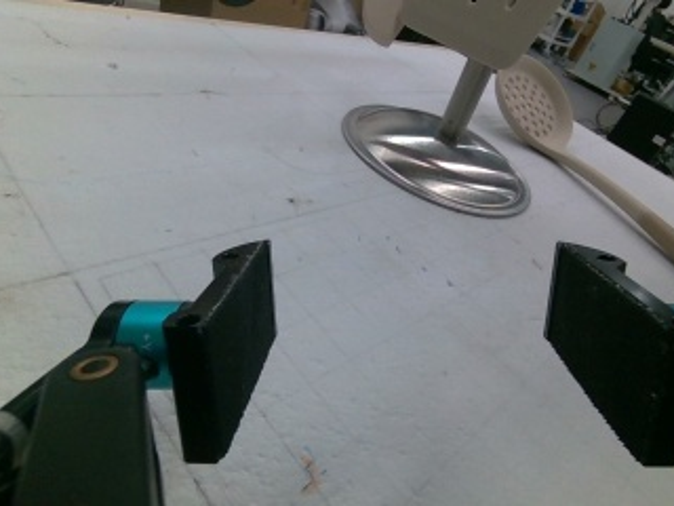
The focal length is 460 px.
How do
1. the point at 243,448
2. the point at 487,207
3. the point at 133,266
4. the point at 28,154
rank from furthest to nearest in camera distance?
1. the point at 487,207
2. the point at 28,154
3. the point at 133,266
4. the point at 243,448

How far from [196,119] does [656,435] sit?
26.2cm

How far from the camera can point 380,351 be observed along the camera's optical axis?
0.572 ft

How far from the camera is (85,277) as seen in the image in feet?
0.527

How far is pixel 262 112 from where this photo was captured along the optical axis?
0.302m

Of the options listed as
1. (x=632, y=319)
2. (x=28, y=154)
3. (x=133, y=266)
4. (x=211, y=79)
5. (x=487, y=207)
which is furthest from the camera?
(x=211, y=79)

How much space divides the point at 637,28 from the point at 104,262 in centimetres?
416.3

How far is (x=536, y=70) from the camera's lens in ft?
1.477

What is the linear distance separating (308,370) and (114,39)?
0.933ft

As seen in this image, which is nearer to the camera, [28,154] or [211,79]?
[28,154]

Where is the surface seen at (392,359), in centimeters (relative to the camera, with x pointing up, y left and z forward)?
(-4.0, -2.2, 17.3)

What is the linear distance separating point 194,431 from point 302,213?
0.163 metres

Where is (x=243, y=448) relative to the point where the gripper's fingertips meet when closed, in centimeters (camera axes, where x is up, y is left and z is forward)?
(-4.9, 4.5, 2.0)

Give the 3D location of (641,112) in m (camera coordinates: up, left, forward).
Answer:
(0.764, -1.659, 2.361)

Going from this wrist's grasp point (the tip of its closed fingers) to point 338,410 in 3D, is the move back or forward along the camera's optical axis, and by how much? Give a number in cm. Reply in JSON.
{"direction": "forward", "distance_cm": 3.8}

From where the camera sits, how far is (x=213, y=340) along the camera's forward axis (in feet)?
0.231

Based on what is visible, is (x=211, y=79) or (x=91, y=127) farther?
(x=211, y=79)

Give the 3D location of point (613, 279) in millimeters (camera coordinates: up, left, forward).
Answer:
(-5, -50, 78)

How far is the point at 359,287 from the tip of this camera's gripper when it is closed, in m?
0.088

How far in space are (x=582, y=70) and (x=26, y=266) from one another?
4.185 metres

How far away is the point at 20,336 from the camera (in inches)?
5.44

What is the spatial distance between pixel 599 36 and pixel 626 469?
4.110m

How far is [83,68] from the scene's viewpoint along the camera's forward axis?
10.76 inches

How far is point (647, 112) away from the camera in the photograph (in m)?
2.341

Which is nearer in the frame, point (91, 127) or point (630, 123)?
point (91, 127)

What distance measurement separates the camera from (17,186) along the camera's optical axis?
0.185 m

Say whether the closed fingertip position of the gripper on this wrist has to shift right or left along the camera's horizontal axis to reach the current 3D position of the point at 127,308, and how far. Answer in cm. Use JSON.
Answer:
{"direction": "left", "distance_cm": 5.5}
